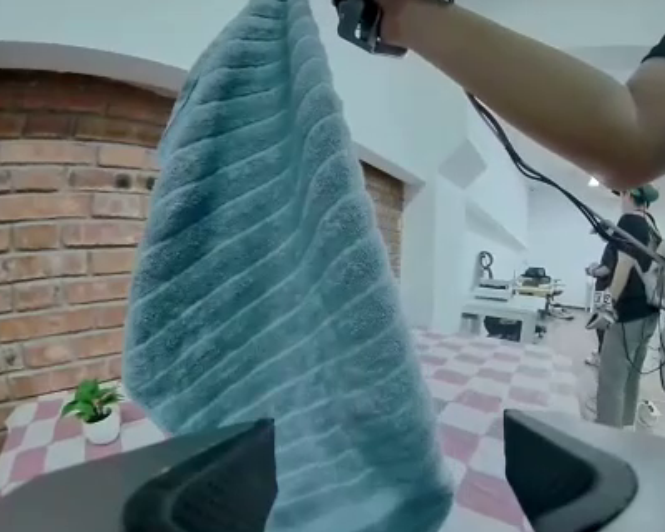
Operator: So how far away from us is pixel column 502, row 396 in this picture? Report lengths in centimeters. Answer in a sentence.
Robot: Pixel column 502, row 396 is at a depth of 38.4 cm.
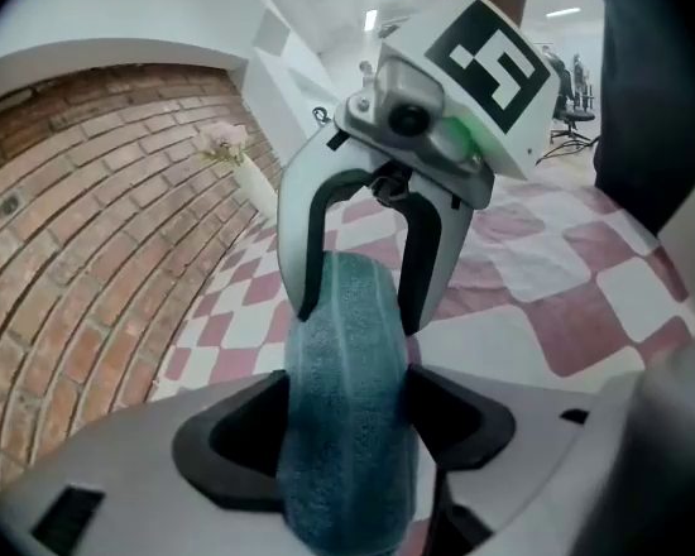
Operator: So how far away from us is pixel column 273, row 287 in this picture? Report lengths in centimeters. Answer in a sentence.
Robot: Pixel column 273, row 287 is at a depth of 28.3 cm.
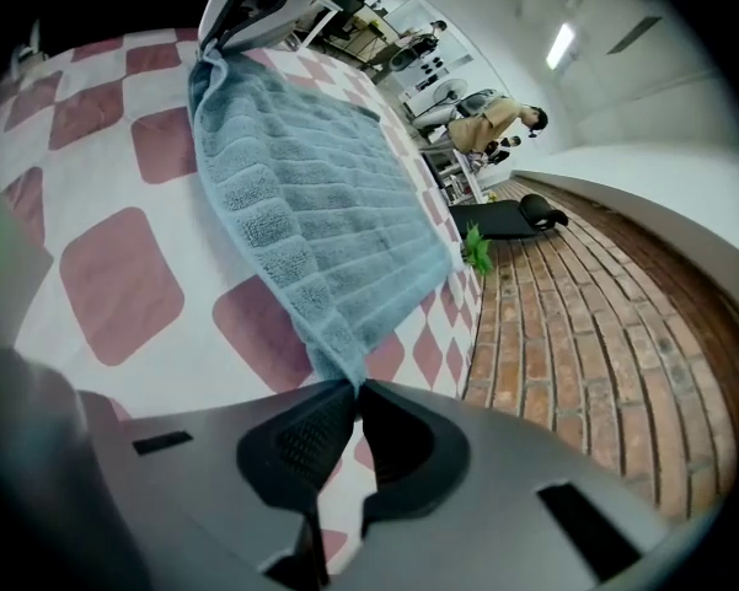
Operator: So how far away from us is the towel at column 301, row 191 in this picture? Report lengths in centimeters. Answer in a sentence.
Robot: The towel at column 301, row 191 is at a depth of 14.9 cm.
